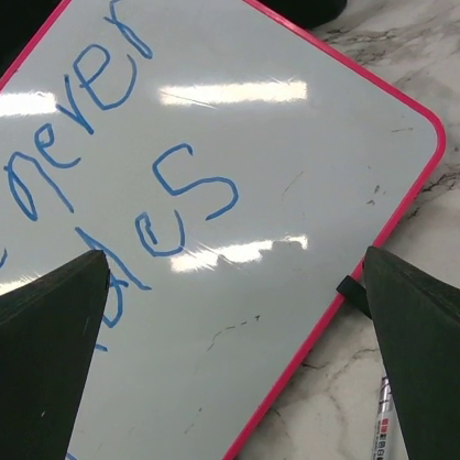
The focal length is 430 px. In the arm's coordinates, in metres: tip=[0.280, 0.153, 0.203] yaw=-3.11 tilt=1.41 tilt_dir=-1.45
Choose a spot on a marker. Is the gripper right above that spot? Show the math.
Marker: pixel (385, 425)
Going straight down, the gripper lands at: (371, 351)
Offset right in the picture: about 0.003 m
Offset up in the picture: about -0.045 m
Picture right, in the arm's axes = (cos(yaw), sin(yaw)) = (cos(-3.11), sin(-3.11)) = (-1.000, -0.032)
Picture up, in the arm's axes = (-sin(yaw), cos(yaw)) = (0.032, -1.000)
Move = offset right * picture right + offset up * picture up = 0.003 * (-1.000, -0.032) + (-0.045) * (0.032, -1.000) = (-0.004, 0.045) m
Target = tip + move = (0.280, 0.153) + (-0.004, 0.045) = (0.276, 0.198) m
Distance to move = sqrt((-0.004)^2 + 0.045^2) = 0.045 m
Lined up (within 0.02 m)? 0.045 >= 0.02, so no
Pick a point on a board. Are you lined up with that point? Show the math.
Board: pixel (173, 131)
Going straight down, the gripper lands at: (371, 351)
Offset right in the picture: about -0.094 m
Offset up in the picture: about 0.143 m
Picture right, in the arm's axes = (cos(yaw), sin(yaw)) = (cos(-3.11), sin(-3.11)) = (-1.000, -0.032)
Picture up, in the arm's axes = (-sin(yaw), cos(yaw)) = (0.032, -1.000)
Move = offset right * picture right + offset up * picture up = -0.094 * (-1.000, -0.032) + 0.143 * (0.032, -1.000) = (0.099, -0.140) m
Target = tip + move = (0.280, 0.153) + (0.099, -0.140) = (0.379, 0.013) m
Distance to move = sqrt(0.099^2 + (-0.140)^2) = 0.171 m
Lined up (within 0.02 m)? 0.171 >= 0.02, so no
